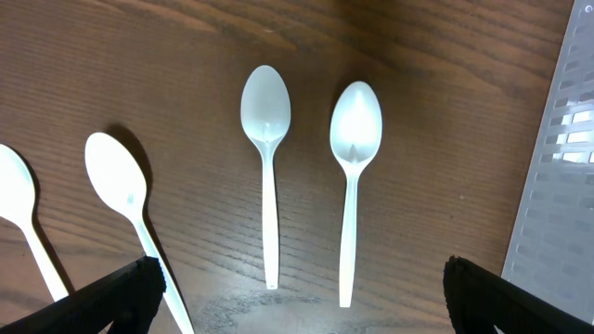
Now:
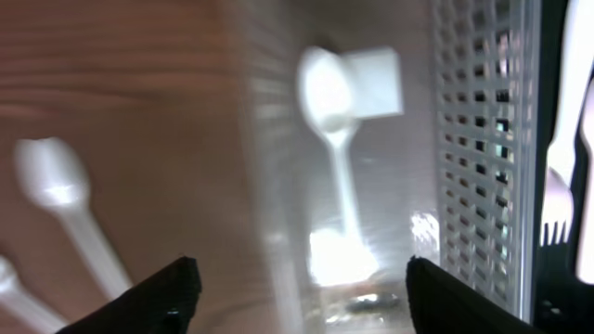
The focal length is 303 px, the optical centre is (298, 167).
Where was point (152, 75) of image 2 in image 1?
[404, 47]
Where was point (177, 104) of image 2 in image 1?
[417, 84]
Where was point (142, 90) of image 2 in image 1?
[387, 57]
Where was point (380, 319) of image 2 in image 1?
out of view
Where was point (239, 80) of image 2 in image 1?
[487, 85]
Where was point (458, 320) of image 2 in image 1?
on the gripper
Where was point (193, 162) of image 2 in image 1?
[406, 146]
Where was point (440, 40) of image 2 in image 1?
out of view
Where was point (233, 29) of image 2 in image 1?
[500, 38]
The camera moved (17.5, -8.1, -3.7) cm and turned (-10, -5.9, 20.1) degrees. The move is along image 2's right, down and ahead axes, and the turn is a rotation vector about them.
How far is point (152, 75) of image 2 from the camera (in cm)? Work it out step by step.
Same point in image 1: (404, 47)
Lens distortion: small
Corrected for the turn = (404, 47) rotated by (10, 5.9, -20.1) degrees = (387, -65)
Parallax in x = 387 - 152 = 235 px
Pixels from centre = 387 - 298 = 89 px
Depth = (focal length × move right - pixels from centre × move ahead) / parallax = (303 × 17.5 - 89 × (-3.7)) / 235 = (5302.5 - (-329.3)) / 235 = 5631.8 / 235 = 24.0 cm
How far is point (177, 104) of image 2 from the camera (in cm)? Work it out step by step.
Same point in image 1: (417, 84)
Lens distortion: small
Corrected for the turn = (417, 84) rotated by (10, 5.9, -20.1) degrees = (414, -28)
Parallax in x = 414 - 177 = 237 px
Pixels from centre = 414 - 298 = 116 px
Depth = (focal length × move right - pixels from centre × move ahead) / parallax = (303 × 17.5 - 116 × (-3.7)) / 237 = (5302.5 - (-429.2)) / 237 = 5731.7 / 237 = 24.2 cm
